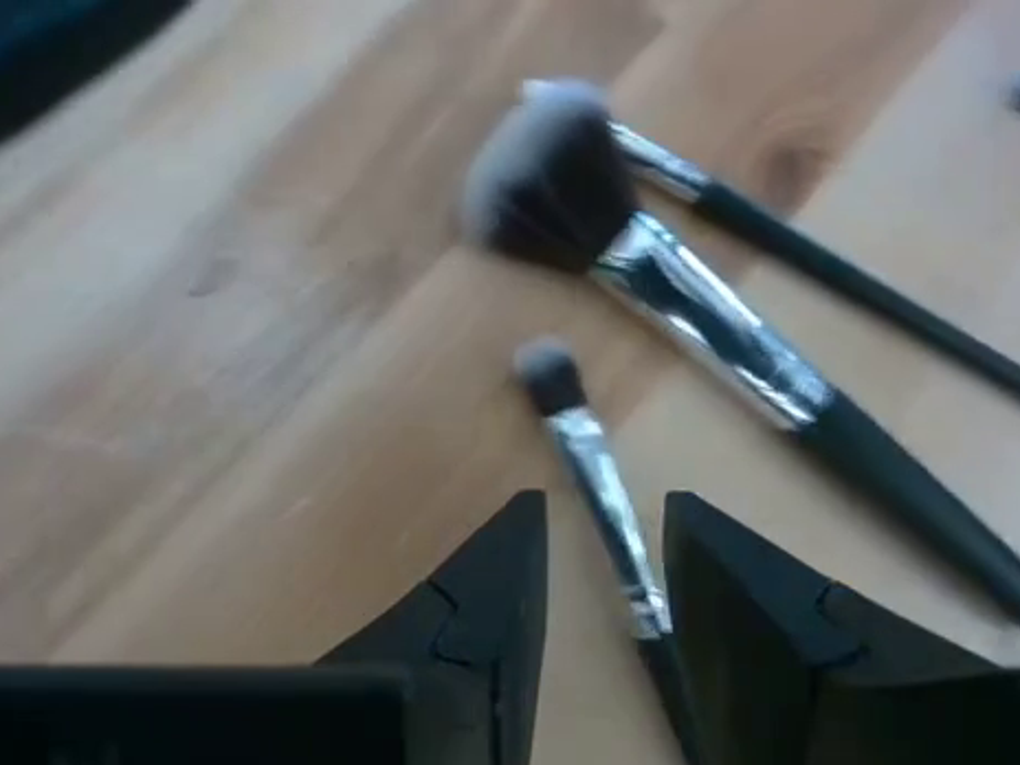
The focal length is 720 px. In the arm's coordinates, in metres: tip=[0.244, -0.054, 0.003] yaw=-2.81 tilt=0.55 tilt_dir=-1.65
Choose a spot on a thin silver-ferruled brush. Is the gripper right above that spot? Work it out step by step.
Thin silver-ferruled brush: pixel (585, 449)
Going straight down, the gripper lands at: (578, 525)
Offset right in the picture ≈ 0.000 m
Offset up in the picture ≈ 0.014 m
Picture right, in the arm's axes = (cos(yaw), sin(yaw)) = (cos(-2.81), sin(-2.81)) = (-0.946, -0.326)
Picture up, in the arm's axes = (-sin(yaw), cos(yaw)) = (0.326, -0.946)
Move = offset right × picture right + offset up × picture up = 0.000 × (-0.946, -0.326) + 0.014 × (0.326, -0.946) = (0.005, -0.013) m
New position = tip + move = (0.244, -0.054) + (0.005, -0.013) = (0.249, -0.067) m
Length of the move = √(0.005² + (-0.013)²) = 0.014 m
Lined up (within 0.02 m)? 0.014 < 0.02, so yes
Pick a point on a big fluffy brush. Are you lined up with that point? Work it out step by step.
Big fluffy brush: pixel (719, 330)
Going straight down, the gripper lands at: (578, 525)
Offset right in the picture ≈ 0.026 m
Offset up in the picture ≈ 0.035 m
Picture right, in the arm's axes = (cos(yaw), sin(yaw)) = (cos(-2.81), sin(-2.81)) = (-0.946, -0.326)
Picture up, in the arm's axes = (-sin(yaw), cos(yaw)) = (0.326, -0.946)
Move = offset right × picture right + offset up × picture up = 0.026 × (-0.946, -0.326) + 0.035 × (0.326, -0.946) = (-0.013, -0.042) m
New position = tip + move = (0.244, -0.054) + (-0.013, -0.042) = (0.231, -0.096) m
Length of the move = √((-0.013)² + (-0.042)²) = 0.044 m
Lined up (within 0.02 m)? 0.044 ≥ 0.02, so no
